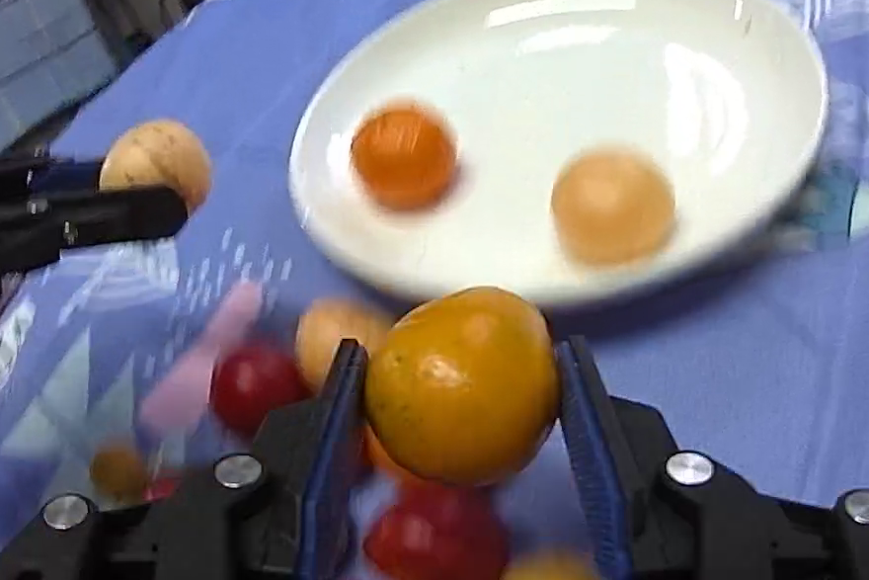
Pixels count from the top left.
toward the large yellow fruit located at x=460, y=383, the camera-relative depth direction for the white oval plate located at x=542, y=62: closer
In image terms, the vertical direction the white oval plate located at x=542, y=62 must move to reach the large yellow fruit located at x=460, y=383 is down.
